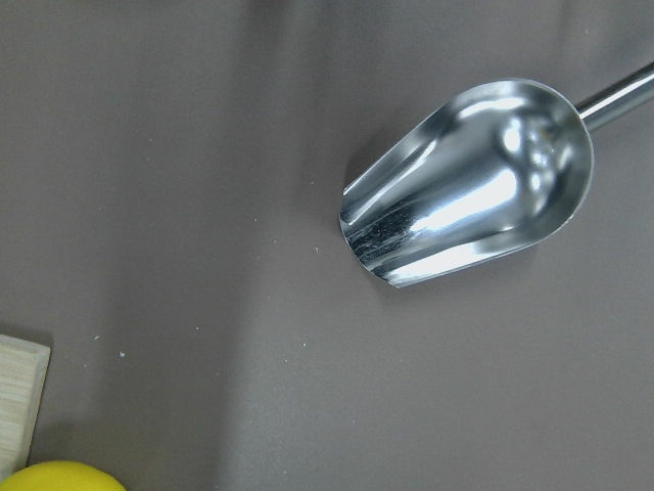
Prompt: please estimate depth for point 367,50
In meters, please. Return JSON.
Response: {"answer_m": 0.300}

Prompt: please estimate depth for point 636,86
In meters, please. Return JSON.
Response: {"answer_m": 0.261}

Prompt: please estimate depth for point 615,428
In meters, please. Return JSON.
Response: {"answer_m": 0.319}

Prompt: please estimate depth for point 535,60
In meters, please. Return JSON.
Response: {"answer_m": 0.303}

